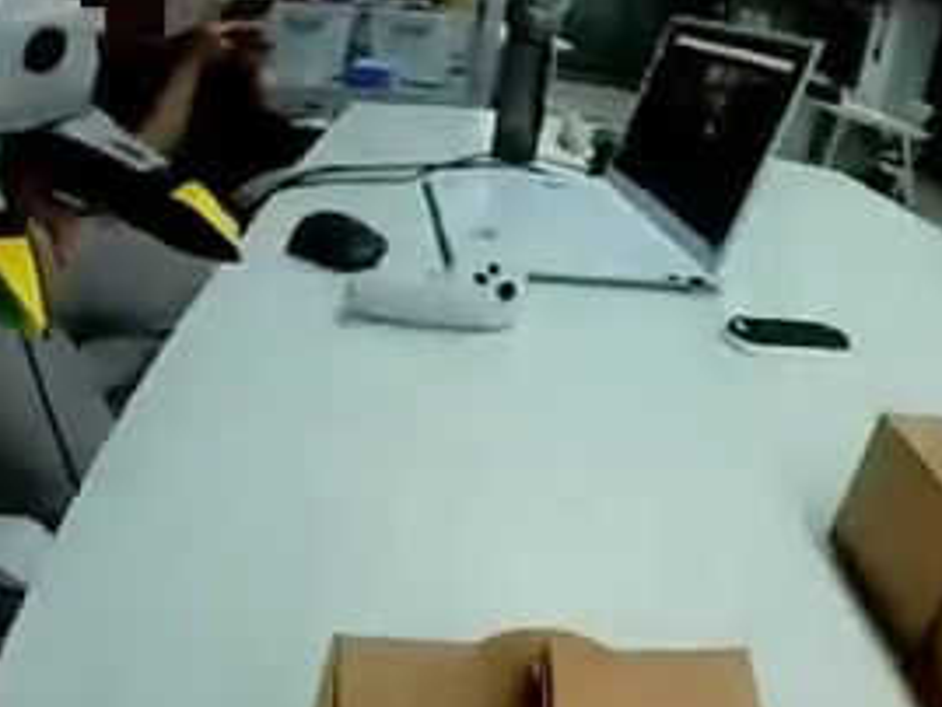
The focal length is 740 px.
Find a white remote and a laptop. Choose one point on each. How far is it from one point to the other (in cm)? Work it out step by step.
White remote: at (478, 299), depth ≈ 52.1 cm
Laptop: at (642, 229), depth ≈ 78.3 cm
Gap in the image plane ≈ 20.3 cm
Depth gap = 78.3 - 52.1 = 26.2 cm
Total distance = √(gap in the image plane² + depth gap²) = √(20.3² + 26.2²) = 33.1 cm
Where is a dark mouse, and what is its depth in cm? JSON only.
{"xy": [330, 239], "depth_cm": 60.1}
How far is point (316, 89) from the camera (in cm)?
177.6
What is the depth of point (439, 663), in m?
0.14
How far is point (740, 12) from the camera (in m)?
5.36
